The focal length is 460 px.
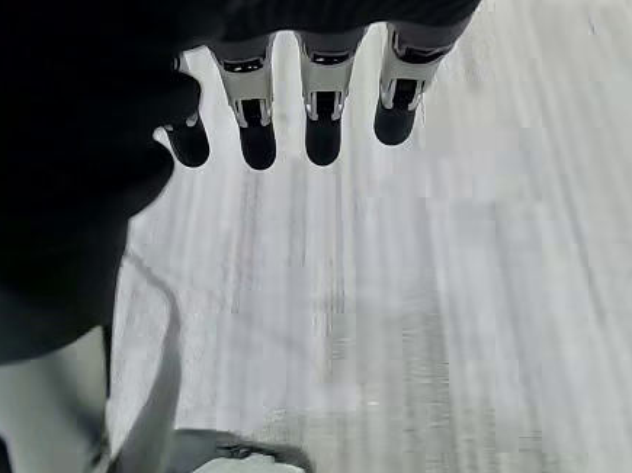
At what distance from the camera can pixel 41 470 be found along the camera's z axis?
3.24 inches

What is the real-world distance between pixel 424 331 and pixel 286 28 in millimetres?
634

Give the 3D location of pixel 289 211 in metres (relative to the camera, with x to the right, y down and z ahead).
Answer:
(-0.044, -0.040, 0.735)

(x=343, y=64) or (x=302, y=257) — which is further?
(x=302, y=257)

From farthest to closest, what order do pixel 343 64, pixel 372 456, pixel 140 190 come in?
pixel 372 456
pixel 343 64
pixel 140 190

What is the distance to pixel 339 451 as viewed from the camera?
1.949 ft

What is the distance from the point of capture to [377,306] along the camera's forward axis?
684mm

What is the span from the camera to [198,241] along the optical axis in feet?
2.324

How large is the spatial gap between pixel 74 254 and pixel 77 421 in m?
0.037

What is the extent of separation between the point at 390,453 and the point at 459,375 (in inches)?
5.67

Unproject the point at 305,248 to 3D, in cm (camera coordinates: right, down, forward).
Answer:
(-1.8, 2.0, 71.3)

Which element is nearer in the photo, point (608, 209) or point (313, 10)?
point (313, 10)

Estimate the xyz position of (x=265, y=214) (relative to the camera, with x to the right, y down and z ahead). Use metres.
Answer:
(-0.084, -0.035, 0.731)

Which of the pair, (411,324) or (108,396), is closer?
(108,396)

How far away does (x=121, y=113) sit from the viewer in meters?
0.059

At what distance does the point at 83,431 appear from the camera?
0.085m

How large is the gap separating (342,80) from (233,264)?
1.882 feet

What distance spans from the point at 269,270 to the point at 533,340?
394 millimetres

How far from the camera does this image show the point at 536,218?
2.476 ft

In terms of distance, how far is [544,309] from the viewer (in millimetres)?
698

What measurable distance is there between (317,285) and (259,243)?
0.113m

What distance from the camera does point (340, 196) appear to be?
74.8cm

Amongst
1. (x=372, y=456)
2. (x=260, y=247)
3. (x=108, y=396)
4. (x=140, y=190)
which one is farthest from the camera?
(x=260, y=247)
